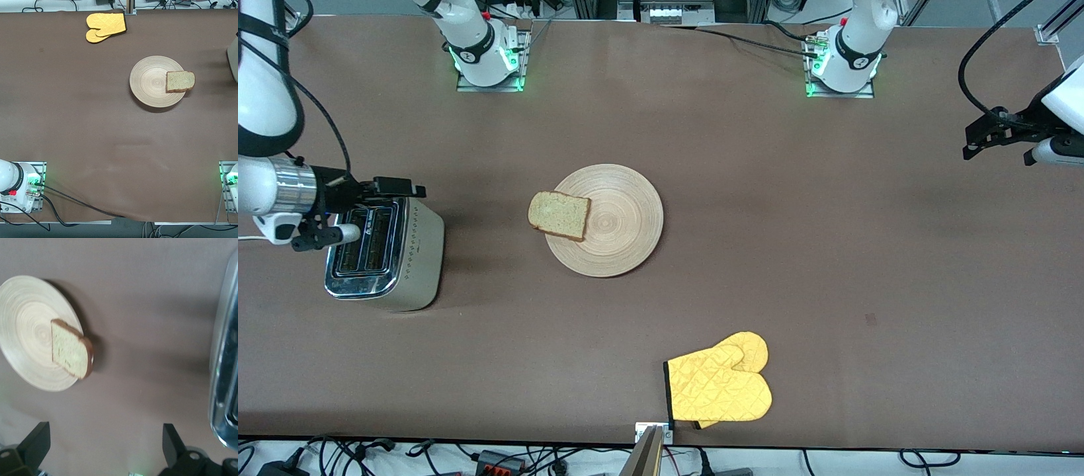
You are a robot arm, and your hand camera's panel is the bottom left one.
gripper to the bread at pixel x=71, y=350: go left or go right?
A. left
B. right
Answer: A. left
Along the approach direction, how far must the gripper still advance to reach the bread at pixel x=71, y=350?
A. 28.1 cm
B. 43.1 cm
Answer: A. 28.1 cm
